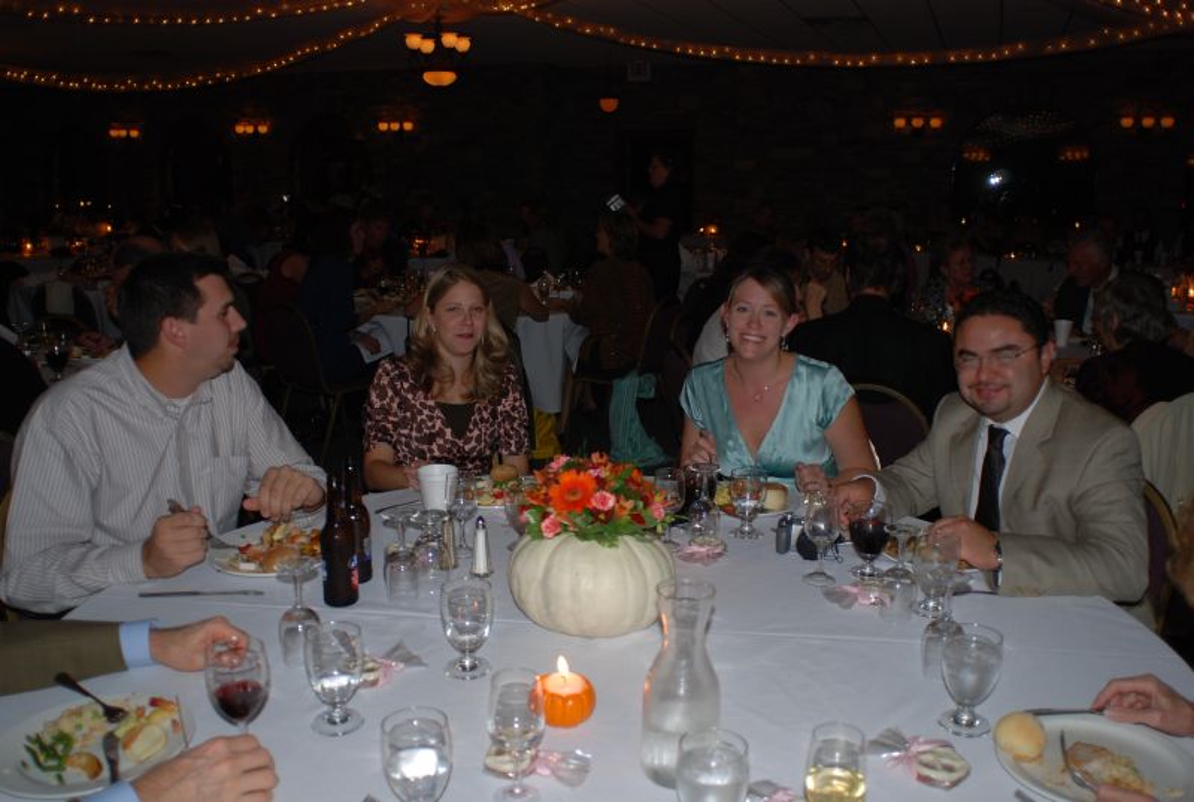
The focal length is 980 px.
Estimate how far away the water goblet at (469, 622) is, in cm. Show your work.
Opposite edges: (466, 578), (466, 680)
Physical size: about 17.2 cm
Size in pixels = 680 - 578 = 102 px
Distance from the camera = focal length * physical size / size in pixels = 980 * 17.2 / 102 = 165.3 cm
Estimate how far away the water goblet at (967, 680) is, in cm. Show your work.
Opposite edges: (977, 624), (957, 735)
Physical size: about 17.1 cm
Size in pixels = sqrt((977 - 957)^2 + (735 - 624)^2) = 113 px
Distance from the camera = focal length * physical size / size in pixels = 980 * 17.1 / 113 = 148.3 cm
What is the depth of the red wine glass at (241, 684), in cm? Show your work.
Opposite edges: (247, 638), (247, 728)
Physical size: about 12.9 cm
Size in pixels = 728 - 638 = 90 px
Distance from the camera = focal length * physical size / size in pixels = 980 * 12.9 / 90 = 140.5 cm
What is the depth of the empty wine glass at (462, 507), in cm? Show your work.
Opposite edges: (472, 475), (457, 551)
Physical size: about 18.2 cm
Size in pixels = sqrt((472 - 457)^2 + (551 - 475)^2) = 77 px
Distance from the camera = focal length * physical size / size in pixels = 980 * 18.2 / 77 = 231.6 cm
